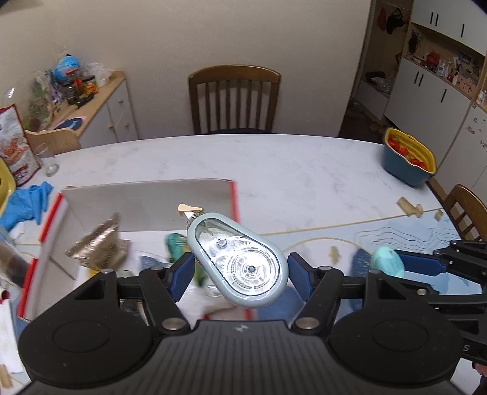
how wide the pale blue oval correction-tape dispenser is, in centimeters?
4.7
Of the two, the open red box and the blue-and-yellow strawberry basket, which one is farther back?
blue-and-yellow strawberry basket
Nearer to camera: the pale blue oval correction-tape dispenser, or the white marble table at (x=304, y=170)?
pale blue oval correction-tape dispenser
